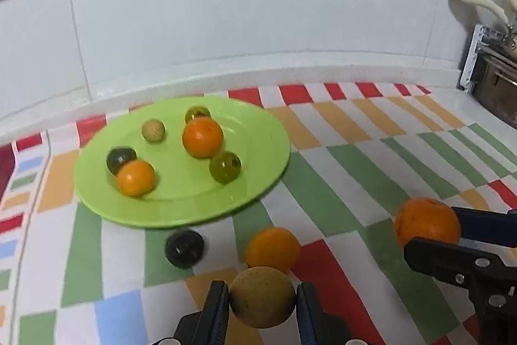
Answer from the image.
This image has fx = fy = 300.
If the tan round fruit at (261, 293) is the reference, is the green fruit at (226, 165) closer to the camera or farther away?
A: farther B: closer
A

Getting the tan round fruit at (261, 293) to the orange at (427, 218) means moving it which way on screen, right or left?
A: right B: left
A

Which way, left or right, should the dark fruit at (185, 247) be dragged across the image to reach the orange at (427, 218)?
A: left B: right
B

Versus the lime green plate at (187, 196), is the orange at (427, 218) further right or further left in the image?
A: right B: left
A

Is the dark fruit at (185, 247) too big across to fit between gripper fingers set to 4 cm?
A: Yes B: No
B

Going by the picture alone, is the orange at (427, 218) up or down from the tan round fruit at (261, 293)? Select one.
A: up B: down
A

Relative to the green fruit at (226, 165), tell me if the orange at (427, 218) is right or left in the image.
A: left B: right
B

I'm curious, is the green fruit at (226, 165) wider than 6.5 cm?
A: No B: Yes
A

